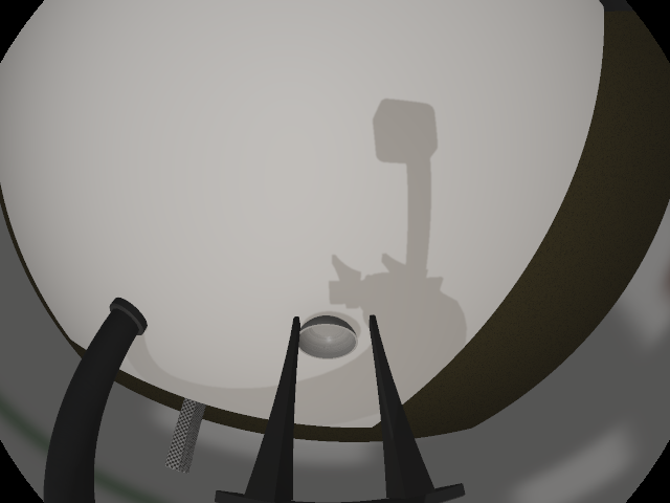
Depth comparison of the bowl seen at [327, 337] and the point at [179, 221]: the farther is the bowl seen at [327, 337].
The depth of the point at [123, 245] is 10.1 in.
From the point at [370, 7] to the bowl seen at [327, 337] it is 15.8 in.
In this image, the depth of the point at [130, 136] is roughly 7.0 in.
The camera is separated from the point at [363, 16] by 5.2 in.
